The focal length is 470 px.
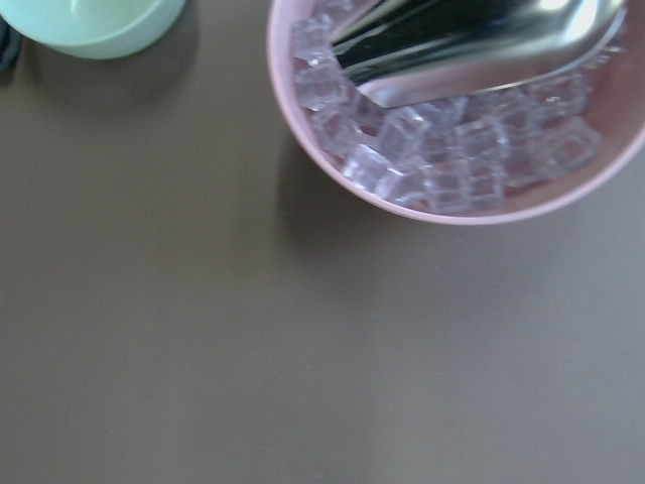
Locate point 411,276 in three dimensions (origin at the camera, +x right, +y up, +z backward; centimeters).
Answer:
(5.7, -2.4, -30.3)

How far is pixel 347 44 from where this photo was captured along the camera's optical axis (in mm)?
250

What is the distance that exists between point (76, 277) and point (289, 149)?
0.564 ft

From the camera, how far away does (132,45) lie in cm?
31.5

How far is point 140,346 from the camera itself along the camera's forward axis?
0.312 meters

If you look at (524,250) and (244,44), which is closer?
(524,250)

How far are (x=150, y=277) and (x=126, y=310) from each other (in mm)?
27

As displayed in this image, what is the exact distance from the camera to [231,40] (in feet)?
1.091

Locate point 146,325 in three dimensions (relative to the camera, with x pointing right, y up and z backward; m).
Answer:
(-0.119, -0.057, -0.314)

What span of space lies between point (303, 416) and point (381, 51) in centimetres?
22.2

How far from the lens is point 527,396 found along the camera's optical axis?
0.945 ft

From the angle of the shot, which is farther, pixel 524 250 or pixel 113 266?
pixel 113 266

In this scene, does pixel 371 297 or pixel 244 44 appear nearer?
pixel 371 297

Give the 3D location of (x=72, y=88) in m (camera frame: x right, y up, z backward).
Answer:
(-0.183, 0.111, -0.339)

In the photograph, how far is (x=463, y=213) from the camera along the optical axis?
24.5cm

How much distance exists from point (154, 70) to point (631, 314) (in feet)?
1.175

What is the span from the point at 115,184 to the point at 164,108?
64 mm

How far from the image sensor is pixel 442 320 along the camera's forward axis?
0.298 m

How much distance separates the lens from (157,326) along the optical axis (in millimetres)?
313

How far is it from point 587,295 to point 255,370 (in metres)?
0.216

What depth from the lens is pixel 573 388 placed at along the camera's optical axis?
286 mm
